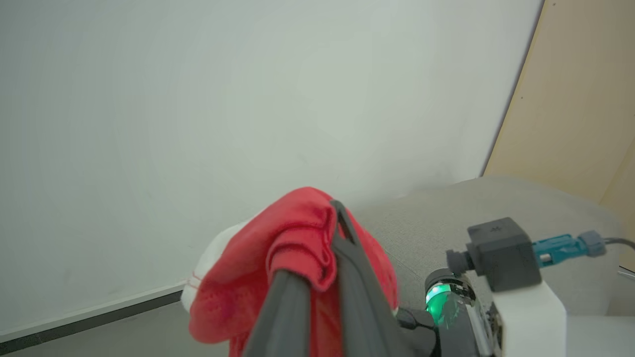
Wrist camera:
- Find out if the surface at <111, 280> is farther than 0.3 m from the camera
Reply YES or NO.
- YES
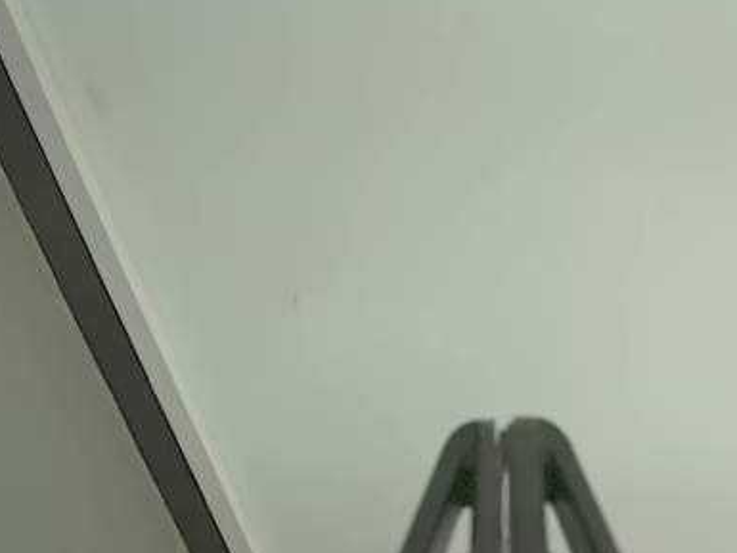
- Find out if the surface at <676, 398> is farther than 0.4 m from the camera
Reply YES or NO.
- YES
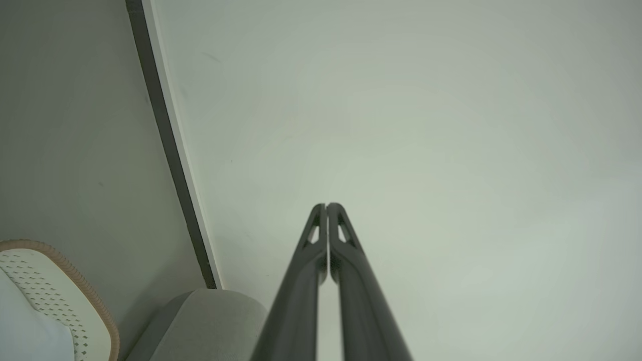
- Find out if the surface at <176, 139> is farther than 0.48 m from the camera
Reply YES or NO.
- YES
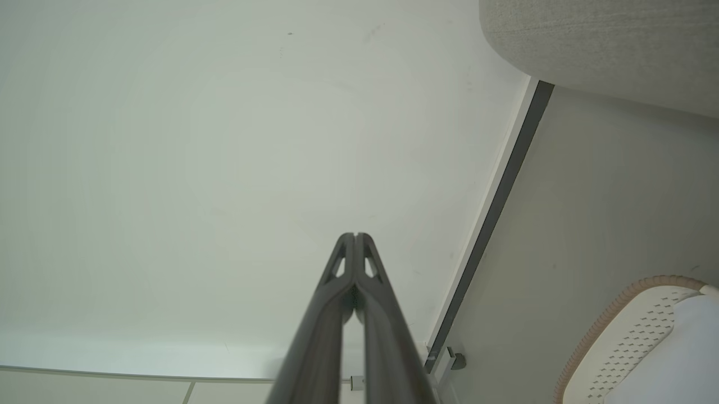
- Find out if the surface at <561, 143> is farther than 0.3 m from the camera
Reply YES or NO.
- YES
